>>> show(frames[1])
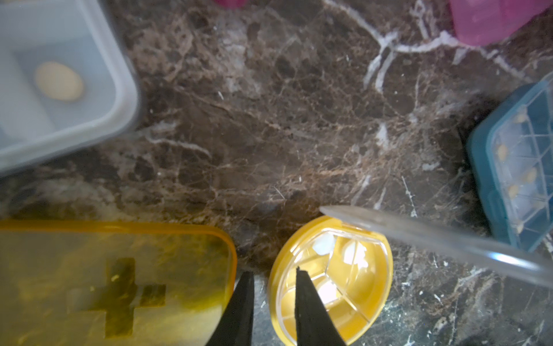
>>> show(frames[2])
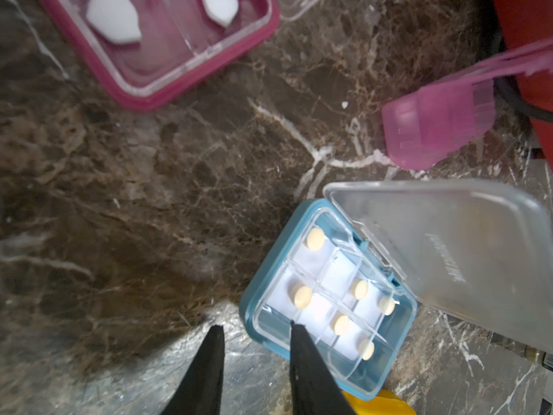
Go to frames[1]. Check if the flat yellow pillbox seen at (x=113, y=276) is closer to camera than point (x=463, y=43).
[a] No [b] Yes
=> [b]
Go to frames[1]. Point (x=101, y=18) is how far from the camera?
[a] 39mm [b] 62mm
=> [b]
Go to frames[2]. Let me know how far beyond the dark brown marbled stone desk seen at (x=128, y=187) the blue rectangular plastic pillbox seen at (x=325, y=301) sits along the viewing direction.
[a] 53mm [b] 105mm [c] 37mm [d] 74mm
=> [a]
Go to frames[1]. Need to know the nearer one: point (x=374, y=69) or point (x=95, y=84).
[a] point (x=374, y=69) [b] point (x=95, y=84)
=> [b]
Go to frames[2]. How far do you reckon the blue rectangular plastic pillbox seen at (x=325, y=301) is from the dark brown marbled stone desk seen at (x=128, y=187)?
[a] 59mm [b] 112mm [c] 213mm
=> [b]
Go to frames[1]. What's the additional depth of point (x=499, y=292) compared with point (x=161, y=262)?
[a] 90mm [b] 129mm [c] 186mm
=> [a]
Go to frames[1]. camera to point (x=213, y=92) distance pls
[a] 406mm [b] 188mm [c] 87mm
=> [c]
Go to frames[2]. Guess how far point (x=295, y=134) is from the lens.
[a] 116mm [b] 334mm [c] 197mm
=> [a]
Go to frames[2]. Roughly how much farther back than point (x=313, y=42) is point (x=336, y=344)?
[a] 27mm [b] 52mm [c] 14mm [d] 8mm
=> [a]
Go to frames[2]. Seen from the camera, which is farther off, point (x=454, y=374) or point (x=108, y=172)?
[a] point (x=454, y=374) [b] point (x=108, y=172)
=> [a]
